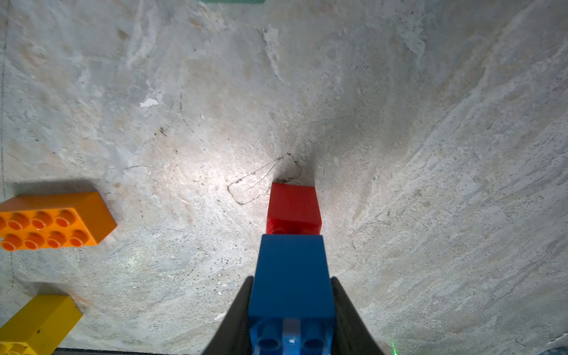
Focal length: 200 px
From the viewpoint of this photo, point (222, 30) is 10.6 cm away.
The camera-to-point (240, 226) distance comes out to 16.3 cm.
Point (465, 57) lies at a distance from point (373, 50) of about 5.3 cm.
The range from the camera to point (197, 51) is 11.0 cm.
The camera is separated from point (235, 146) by 13.3 cm.
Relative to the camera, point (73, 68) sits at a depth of 11.3 cm.
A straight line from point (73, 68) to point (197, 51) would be 7.2 cm long.
